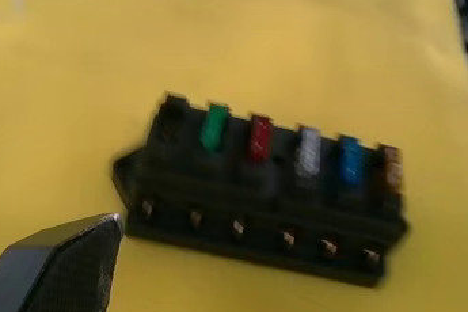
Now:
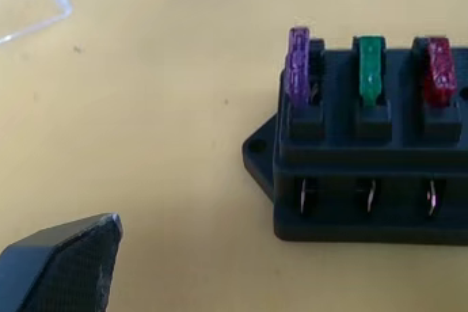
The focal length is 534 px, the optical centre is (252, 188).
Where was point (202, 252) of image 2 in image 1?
hidden
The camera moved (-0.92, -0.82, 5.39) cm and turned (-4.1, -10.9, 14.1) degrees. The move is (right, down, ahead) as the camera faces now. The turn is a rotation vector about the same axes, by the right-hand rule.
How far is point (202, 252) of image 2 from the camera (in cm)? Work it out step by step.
Match in image 1: hidden, so can't triangulate
Estimated depth ≈ 14.4 cm
